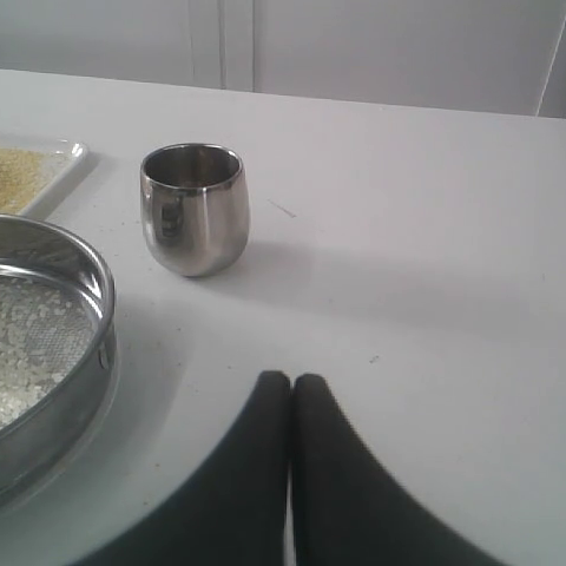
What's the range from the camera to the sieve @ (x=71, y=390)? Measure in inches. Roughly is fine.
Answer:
About 11 in.
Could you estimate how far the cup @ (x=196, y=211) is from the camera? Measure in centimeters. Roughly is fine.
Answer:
About 38 cm from the camera.
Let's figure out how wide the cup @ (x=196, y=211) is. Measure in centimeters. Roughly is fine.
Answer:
Somewhere near 8 cm.
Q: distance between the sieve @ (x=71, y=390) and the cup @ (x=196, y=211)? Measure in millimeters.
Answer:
Around 143 mm, point to point.
